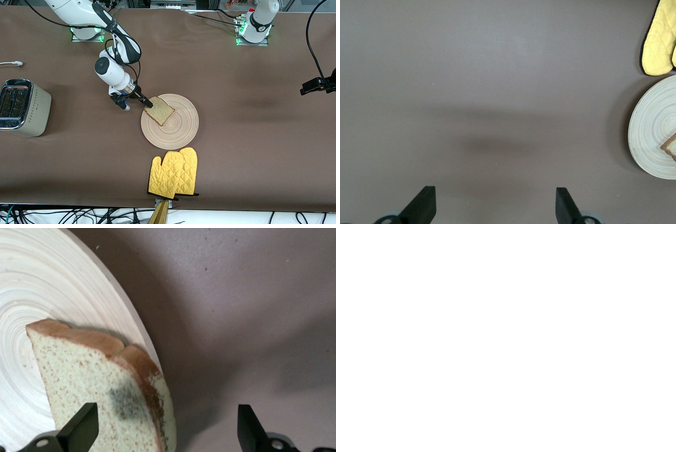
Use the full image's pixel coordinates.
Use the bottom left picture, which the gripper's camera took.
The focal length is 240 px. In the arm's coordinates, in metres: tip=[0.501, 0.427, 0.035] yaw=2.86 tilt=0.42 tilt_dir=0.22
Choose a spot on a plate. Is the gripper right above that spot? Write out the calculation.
Plate: at (30, 297)
Where the gripper would land: (169, 409)
Offset right in the image ≈ -0.137 m
Offset up in the image ≈ 0.068 m
Image right, in the arm's axes = (cos(yaw), sin(yaw)) = (cos(2.86), sin(2.86)) = (-0.961, 0.278)
Image up, in the arm's axes = (-sin(yaw), cos(yaw)) = (-0.278, -0.961)
Move = offset right * image right + offset up * image up = -0.137 * (-0.961, 0.278) + 0.068 * (-0.278, -0.961) = (0.113, -0.103) m
New position = tip + move = (0.501, 0.427) + (0.113, -0.103) = (0.614, 0.324) m
Distance to move = sqrt(0.113^2 + (-0.103)^2) = 0.153 m
Lined up (within 0.02 m)? 0.153 >= 0.02, so no
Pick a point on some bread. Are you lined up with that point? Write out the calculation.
Bread: at (105, 389)
Where the gripper would land: (169, 409)
Offset right in the image ≈ -0.037 m
Offset up in the image ≈ 0.020 m
Image right, in the arm's axes = (cos(yaw), sin(yaw)) = (cos(2.86), sin(2.86)) = (-0.961, 0.278)
Image up, in the arm's axes = (-sin(yaw), cos(yaw)) = (-0.278, -0.961)
Move = offset right * image right + offset up * image up = -0.037 * (-0.961, 0.278) + 0.020 * (-0.278, -0.961) = (0.030, -0.030) m
New position = tip + move = (0.501, 0.427) + (0.030, -0.030) = (0.531, 0.397) m
Distance to move = sqrt(0.030^2 + (-0.030)^2) = 0.042 m
Lined up (within 0.02 m)? 0.042 >= 0.02, so no
